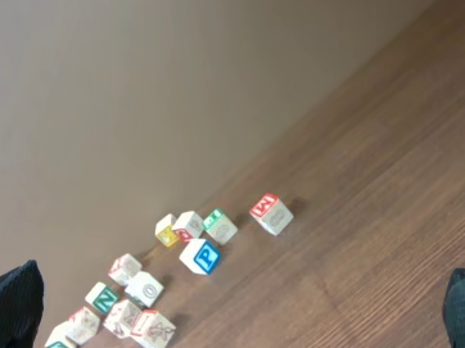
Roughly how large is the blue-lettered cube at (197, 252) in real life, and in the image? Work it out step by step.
Physical size ≈ 4.2 cm
Edge pixels: (188, 243), (213, 268)
Size in the image = √((213 - 188)² + (268 - 243)²) = 35 px
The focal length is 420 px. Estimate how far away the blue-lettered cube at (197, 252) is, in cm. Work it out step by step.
Distance from the camera = focal length × physical size / size in the image = 420 × 4.2 / 35 = 50.4 cm
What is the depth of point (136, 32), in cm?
56.7
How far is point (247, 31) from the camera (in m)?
0.608
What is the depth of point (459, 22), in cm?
56.5
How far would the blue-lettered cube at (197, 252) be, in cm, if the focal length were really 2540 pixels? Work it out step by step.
Distance from the camera = focal length × physical size / size in the image = 2540 × 4.2 / 35 = 304.8 cm
